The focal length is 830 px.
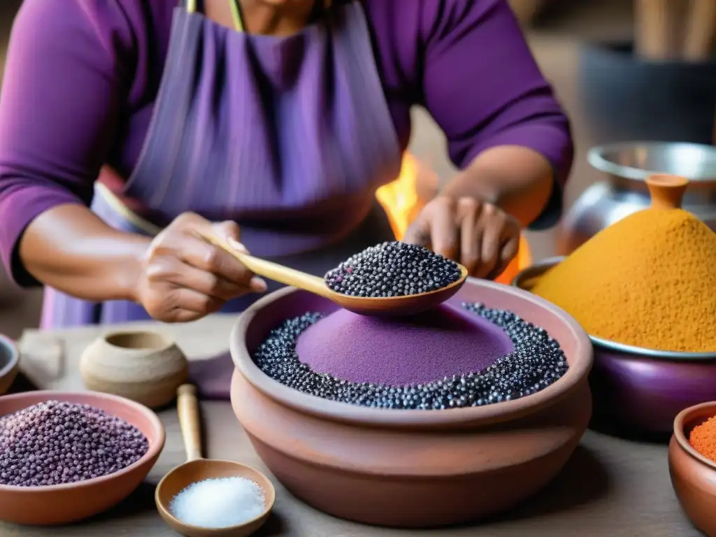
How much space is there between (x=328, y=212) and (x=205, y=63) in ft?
0.93

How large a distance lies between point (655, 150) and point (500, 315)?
683 mm

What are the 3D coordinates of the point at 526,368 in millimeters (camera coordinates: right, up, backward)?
(146, -86, -713)

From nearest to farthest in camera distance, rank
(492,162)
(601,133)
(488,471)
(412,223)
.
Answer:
(488,471), (412,223), (492,162), (601,133)

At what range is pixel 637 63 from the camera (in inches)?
81.6

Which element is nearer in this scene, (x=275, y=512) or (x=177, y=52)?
(x=275, y=512)

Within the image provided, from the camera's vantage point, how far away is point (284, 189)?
3.92 ft

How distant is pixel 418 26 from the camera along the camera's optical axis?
1.25 meters

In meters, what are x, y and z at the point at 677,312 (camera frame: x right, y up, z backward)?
(0.31, -0.04, -0.79)

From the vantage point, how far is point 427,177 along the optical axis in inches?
90.0

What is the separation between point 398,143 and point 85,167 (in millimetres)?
464

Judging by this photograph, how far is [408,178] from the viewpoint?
178 cm

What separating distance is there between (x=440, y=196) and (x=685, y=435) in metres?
0.44

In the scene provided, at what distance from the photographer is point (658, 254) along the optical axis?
32.5 inches

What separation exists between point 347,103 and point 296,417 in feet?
2.20

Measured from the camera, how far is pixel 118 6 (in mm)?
1095

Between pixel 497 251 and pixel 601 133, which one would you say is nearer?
pixel 497 251

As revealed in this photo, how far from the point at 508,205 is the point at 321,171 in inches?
10.6

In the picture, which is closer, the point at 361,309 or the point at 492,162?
the point at 361,309

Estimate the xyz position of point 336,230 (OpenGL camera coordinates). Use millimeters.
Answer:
(-34, 60, -1300)

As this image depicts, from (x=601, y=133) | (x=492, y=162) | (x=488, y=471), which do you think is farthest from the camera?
(x=601, y=133)

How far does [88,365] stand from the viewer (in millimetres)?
885

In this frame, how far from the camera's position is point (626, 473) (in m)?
0.77
